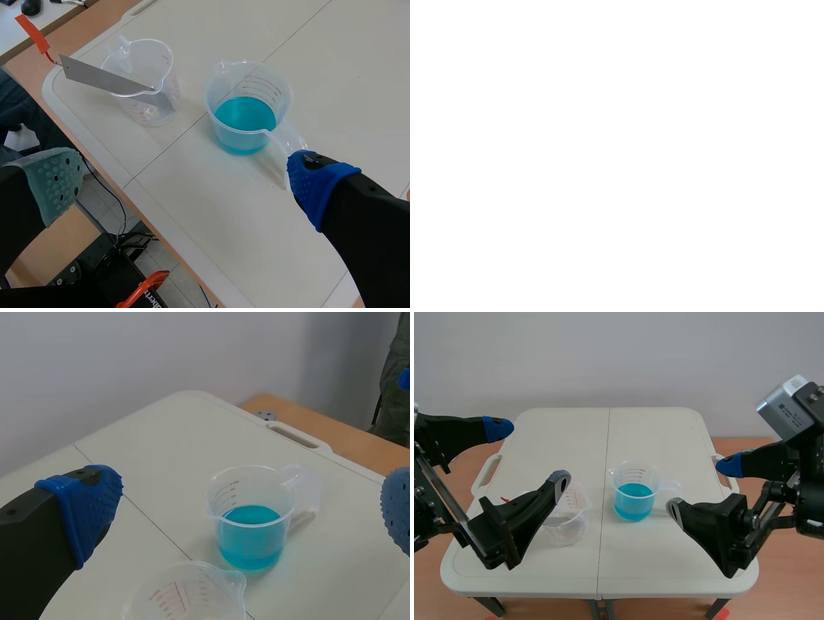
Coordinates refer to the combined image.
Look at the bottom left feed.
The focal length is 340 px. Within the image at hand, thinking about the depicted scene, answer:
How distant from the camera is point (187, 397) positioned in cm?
68.9

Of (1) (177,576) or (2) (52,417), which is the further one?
(2) (52,417)

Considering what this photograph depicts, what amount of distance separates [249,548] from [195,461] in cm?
21.8

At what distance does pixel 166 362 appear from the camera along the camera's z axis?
0.82 meters

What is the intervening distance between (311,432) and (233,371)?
28.5cm

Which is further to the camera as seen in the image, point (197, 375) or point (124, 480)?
point (197, 375)

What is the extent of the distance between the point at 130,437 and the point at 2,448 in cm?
26.9

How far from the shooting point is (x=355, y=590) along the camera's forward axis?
1.098 feet

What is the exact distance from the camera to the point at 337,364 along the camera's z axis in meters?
1.33

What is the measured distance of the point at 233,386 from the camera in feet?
3.29

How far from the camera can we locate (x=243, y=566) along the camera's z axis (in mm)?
360

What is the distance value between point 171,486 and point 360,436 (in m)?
0.63

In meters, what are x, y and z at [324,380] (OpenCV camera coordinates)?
(0.475, -0.343, 1.315)

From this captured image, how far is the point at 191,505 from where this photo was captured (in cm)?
45.6

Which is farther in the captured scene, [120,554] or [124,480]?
[124,480]

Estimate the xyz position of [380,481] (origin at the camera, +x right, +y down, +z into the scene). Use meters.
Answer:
(0.240, 0.021, 0.445)

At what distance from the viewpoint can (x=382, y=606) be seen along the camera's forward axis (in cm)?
31.9

